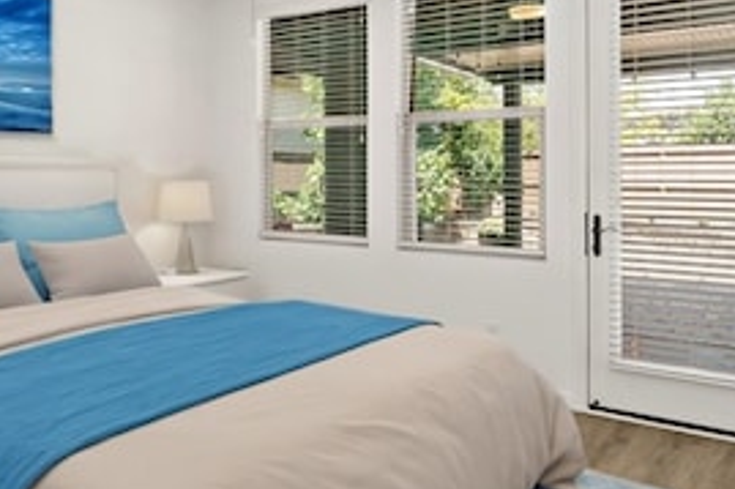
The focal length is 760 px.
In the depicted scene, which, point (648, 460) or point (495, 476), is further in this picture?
point (648, 460)

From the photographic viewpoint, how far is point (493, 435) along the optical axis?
8.55 feet

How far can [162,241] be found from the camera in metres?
4.96

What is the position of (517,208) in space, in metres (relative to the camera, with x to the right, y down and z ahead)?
(0.77, -0.21, 4.39)

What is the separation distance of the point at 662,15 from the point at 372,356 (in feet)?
7.91

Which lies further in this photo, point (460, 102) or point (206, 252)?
point (206, 252)

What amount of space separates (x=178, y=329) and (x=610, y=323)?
234cm

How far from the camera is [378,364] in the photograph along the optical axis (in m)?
2.53

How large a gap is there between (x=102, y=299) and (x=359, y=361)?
1302mm

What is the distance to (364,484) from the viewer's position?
1.97 metres

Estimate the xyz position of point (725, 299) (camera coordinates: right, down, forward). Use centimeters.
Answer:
(158, 22, 395)

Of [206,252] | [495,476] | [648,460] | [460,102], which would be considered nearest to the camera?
[495,476]

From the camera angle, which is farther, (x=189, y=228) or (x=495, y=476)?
(x=189, y=228)

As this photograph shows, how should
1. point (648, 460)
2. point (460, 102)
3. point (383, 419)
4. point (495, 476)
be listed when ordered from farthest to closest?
point (460, 102) → point (648, 460) → point (495, 476) → point (383, 419)

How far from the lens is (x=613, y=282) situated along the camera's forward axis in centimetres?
417

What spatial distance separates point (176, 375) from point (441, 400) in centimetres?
79

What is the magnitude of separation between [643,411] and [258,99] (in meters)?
2.88

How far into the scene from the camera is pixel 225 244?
535cm

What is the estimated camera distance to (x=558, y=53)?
4132 millimetres

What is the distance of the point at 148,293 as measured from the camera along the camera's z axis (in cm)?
341

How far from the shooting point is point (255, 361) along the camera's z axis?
2.44 m

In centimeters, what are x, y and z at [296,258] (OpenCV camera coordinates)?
(-49, 8, 508)

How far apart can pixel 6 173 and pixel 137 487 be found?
9.06 feet
